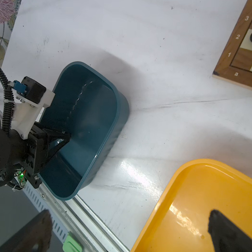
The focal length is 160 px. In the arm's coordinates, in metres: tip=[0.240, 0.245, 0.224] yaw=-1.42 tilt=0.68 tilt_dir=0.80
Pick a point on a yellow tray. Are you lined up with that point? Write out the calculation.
Yellow tray: pixel (228, 190)
Going straight down, the gripper lands at: (179, 164)
Gap right in the image ~ 0.073 m
Gap up in the image ~ -0.033 m
Image right, in the arm's axes = (cos(yaw), sin(yaw)) = (cos(-1.42), sin(-1.42)) = (0.150, -0.989)
Image up, in the arm's axes = (-sin(yaw), cos(yaw)) = (0.989, 0.150)
Move = gap right * image right + gap up * image up = 0.073 * (0.150, -0.989) + (-0.033) * (0.989, 0.150) = (-0.022, -0.077) m
Goal = tip + move = (0.240, 0.245) + (-0.022, -0.077) = (0.218, 0.168) m
Distance to move = sqrt((-0.022)**2 + (-0.077)**2) = 0.080 m
Lined up (within 0.02 m)? 0.080 >= 0.02, so no
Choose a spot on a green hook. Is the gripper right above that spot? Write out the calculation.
Green hook: pixel (71, 250)
Going straight down, the gripper lands at: (179, 164)
Gap right in the image ~ -0.245 m
Gap up in the image ~ -0.200 m
Image right, in the arm's axes = (cos(yaw), sin(yaw)) = (cos(-1.42), sin(-1.42)) = (0.150, -0.989)
Image up, in the arm's axes = (-sin(yaw), cos(yaw)) = (0.989, 0.150)
Move = gap right * image right + gap up * image up = -0.245 * (0.150, -0.989) + (-0.200) * (0.989, 0.150) = (-0.235, 0.212) m
Goal = tip + move = (0.240, 0.245) + (-0.235, 0.212) = (0.005, 0.457) m
Distance to move = sqrt((-0.235)**2 + 0.212**2) = 0.316 m
Lined up (within 0.02 m)? 0.316 >= 0.02, so no
